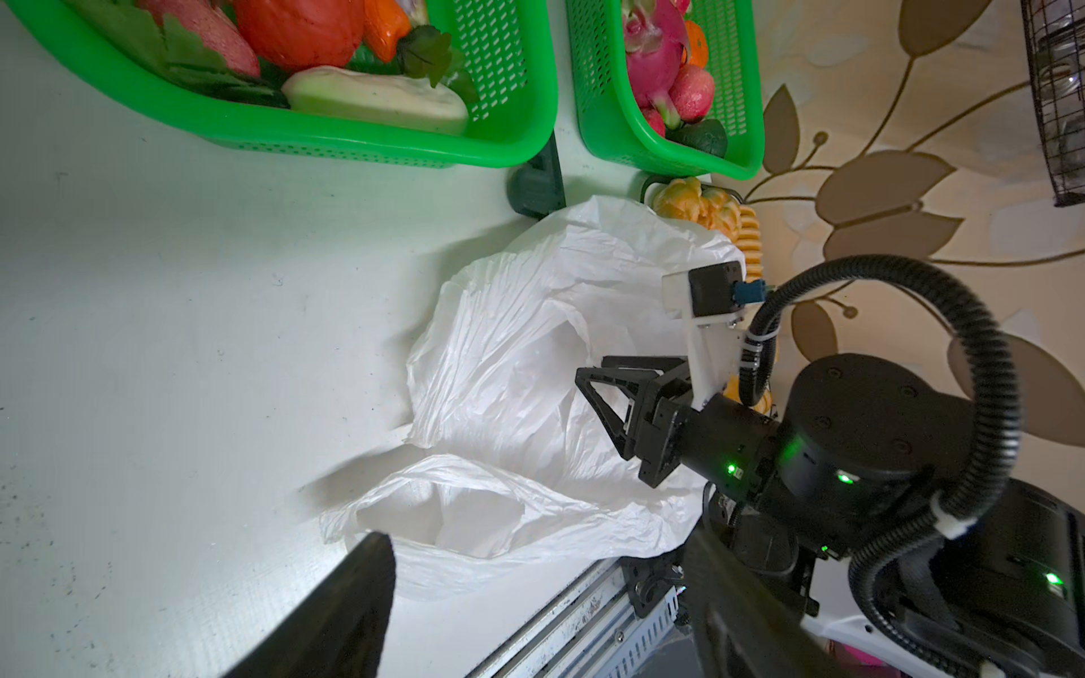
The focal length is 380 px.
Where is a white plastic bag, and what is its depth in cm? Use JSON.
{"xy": [529, 353], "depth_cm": 35.7}
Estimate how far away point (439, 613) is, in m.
0.301
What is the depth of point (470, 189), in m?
0.342
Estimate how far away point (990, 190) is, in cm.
41.9
